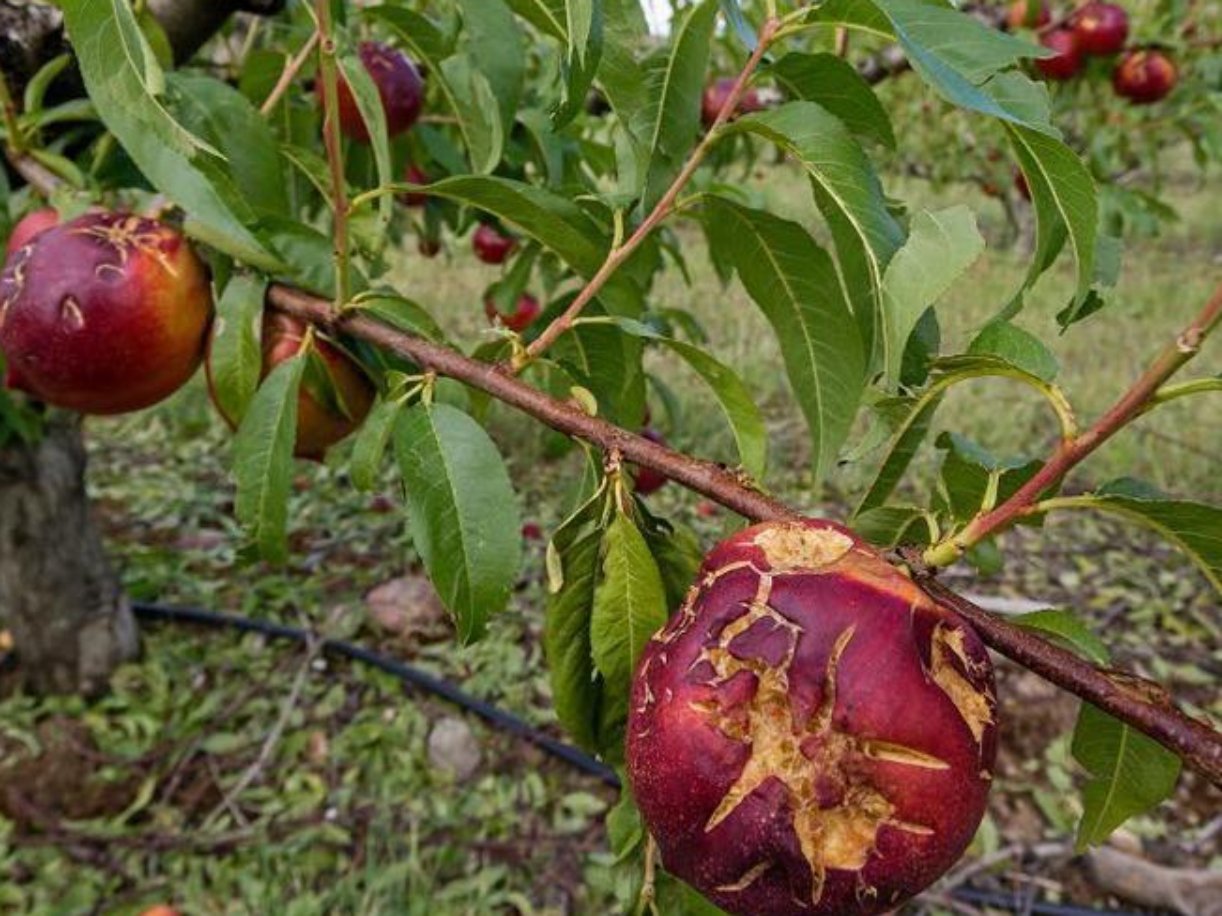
Q: How far should the jaws open to grab the brown scar on fruit at 789,759?
A: 37 mm
Q: Which is farther out, the tree trunk at 51,562 or the brown scar on fruit at 789,759?
A: The tree trunk
Q: the depth at the hail-damaged fruit at 809,731?
A: 185 mm
